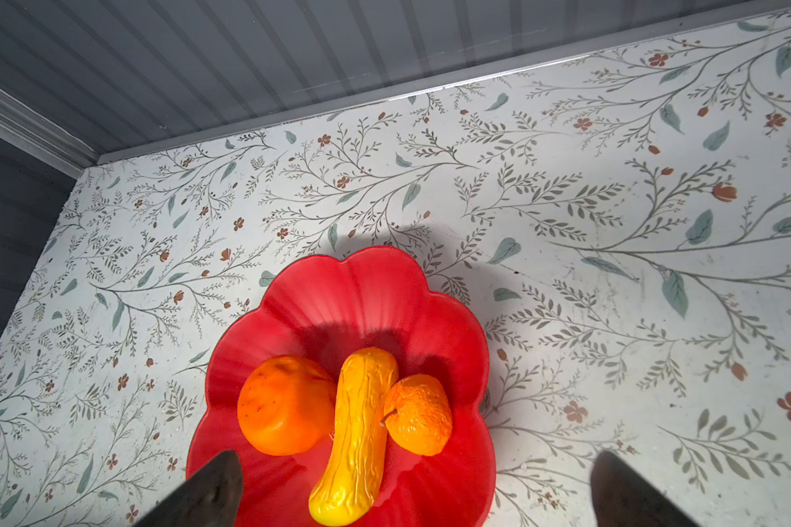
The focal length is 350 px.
Question: Trimming the image upward from its lower edge, which of the yellow curved fruit near 347,490 or the orange fruit near 287,392 is the last to be trimmed off?
[1] the orange fruit [2] the yellow curved fruit
Answer: 1

Question: Suppose the image is a map with north at the bottom. Is the orange fruit near 287,392 north of the yellow curved fruit near 347,490?
[1] no [2] yes
Answer: 1

